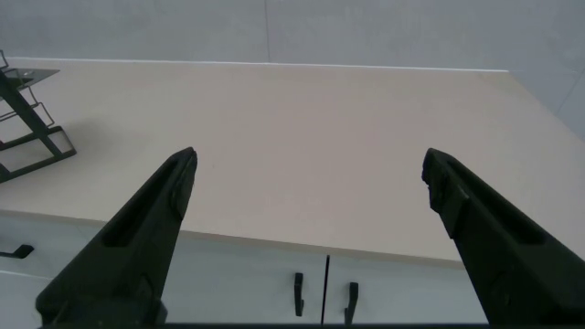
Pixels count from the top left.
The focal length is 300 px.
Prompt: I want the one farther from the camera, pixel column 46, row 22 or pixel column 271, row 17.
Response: Pixel column 46, row 22.

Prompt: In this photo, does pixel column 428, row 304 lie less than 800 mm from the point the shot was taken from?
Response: Yes.

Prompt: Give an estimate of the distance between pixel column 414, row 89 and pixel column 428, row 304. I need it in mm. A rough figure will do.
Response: Approximately 422 mm.

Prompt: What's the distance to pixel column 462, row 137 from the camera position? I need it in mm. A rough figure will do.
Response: Approximately 491 mm.

